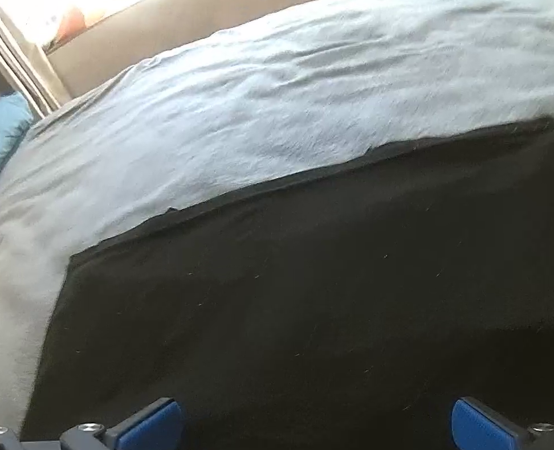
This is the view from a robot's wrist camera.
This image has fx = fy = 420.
**Depth reading at the surface at x=428, y=355?
A. 689 mm B. 198 mm C. 370 mm D. 107 mm**
B

**Depth reading at the surface at x=43, y=144?
A. 810 mm B. 1530 mm C. 2891 mm**
A

**Depth reading at the surface at x=251, y=243?
A. 189 mm B. 307 mm C. 71 mm D. 116 mm**
B

**Depth reading at the surface at x=549, y=181?
A. 46 mm B. 253 mm C. 81 mm D. 143 mm**
B

**Depth reading at the surface at x=301, y=231?
A. 297 mm B. 205 mm C. 142 mm**
A

**Depth reading at the surface at x=43, y=81?
A. 2873 mm B. 2041 mm C. 1450 mm D. 1030 mm**
C

**distance from camera to the surface at x=216, y=69?
A. 3209 mm B. 677 mm C. 1474 mm D. 6989 mm**
B

